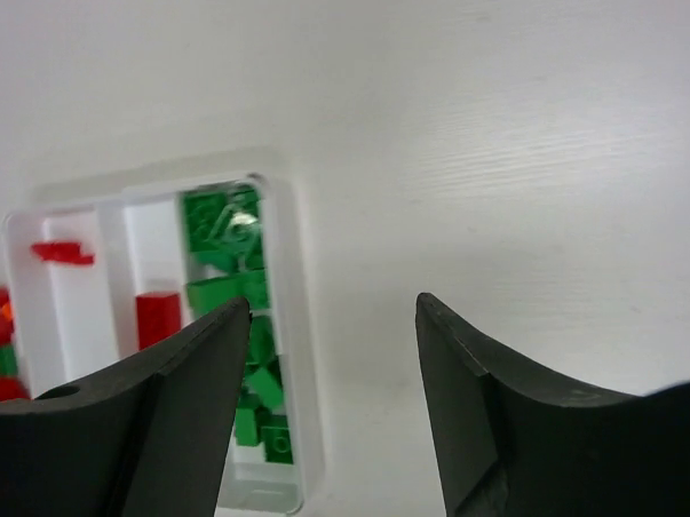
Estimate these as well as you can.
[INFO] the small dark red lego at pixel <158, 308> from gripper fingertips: 285mm
